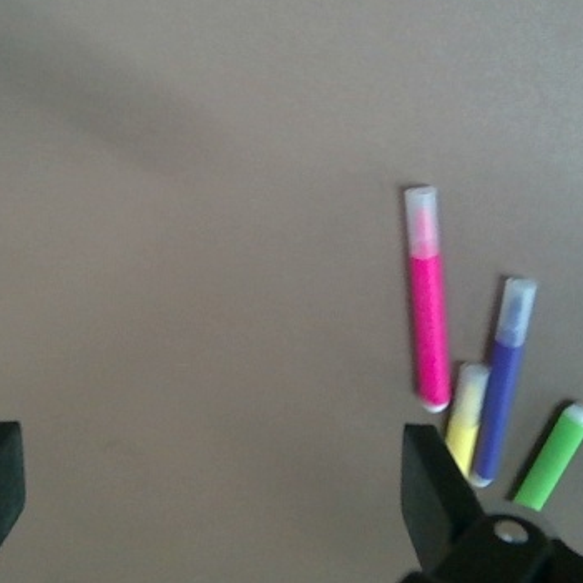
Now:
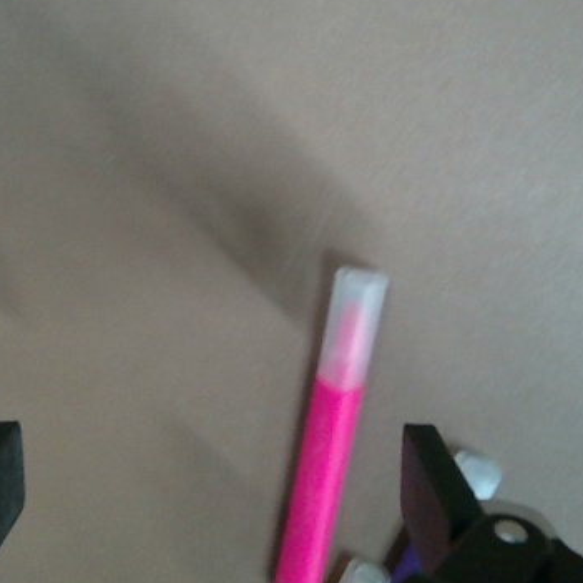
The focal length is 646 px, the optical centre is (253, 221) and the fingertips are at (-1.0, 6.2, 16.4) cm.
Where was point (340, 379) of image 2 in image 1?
[425, 252]
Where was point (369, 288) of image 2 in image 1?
[427, 195]
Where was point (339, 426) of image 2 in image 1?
[432, 280]
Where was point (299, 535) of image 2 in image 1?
[426, 355]
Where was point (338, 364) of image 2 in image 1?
[421, 244]
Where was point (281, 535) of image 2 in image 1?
[415, 355]
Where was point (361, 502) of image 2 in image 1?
[459, 323]
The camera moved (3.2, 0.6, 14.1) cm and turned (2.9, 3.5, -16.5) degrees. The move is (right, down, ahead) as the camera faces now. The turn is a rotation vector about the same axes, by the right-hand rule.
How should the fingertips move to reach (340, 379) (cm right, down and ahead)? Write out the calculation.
Match in image 1: (425, 252)
Lens distortion: small
Corrected for the turn = (425, 252) rotated by (-2.9, -3.5, 16.5) degrees = (364, 325)
Parallax in y = 325 - 379 = -54 px
Pixels from centre = 325 - 221 = 104 px
Depth = (focal length * move down - pixels from centre * move ahead) / parallax = (646 * 0.6 - 104 * 14.1) / (-54) = (387.6 - 1466.4) / (-54) = -1078.8 / (-54) = 20.0 cm
Right of the camera = (x - centre x) * depth / focal length = (340 - 253) * 20.0 / 646 = 2.7 cm
Down from the camera = (y - centre y) * depth / focal length = (379 - 221) * 20.0 / 646 = 4.9 cm
From the fingertips = (right, down, depth) - fingertips = (2.7, 4.9, 20.0) - (-1.0, 6.2, 16.4) = (3.7, -1.3, 3.6) cm
Between the fingers? no
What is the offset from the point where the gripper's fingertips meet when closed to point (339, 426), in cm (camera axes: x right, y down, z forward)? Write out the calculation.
Match in image 1: (432, 280)
Lens distortion: small
Corrected for the turn = (432, 280) rotated by (-2.9, -3.5, 16.5) degrees = (363, 354)
Parallax in y = 354 - 426 = -72 px
Pixels from centre = 354 - 221 = 133 px
Depth = (focal length * move down - pixels from centre * move ahead) / parallax = (646 * 0.6 - 133 * 14.1) / (-72) = (387.6 - 1875.3) / (-72) = -1487.7 / (-72) = 20.7 cm
Right of the camera = (x - centre x) * depth / focal length = (339 - 253) * 20.7 / 646 = 2.8 cm
Down from the camera = (y - centre y) * depth / focal length = (426 - 221) * 20.7 / 646 = 6.6 cm
From the fingertips = (right, down, depth) - fingertips = (2.8, 6.6, 20.7) - (-1.0, 6.2, 16.4) = (3.8, 0.4, 4.3) cm
Between the fingers? no
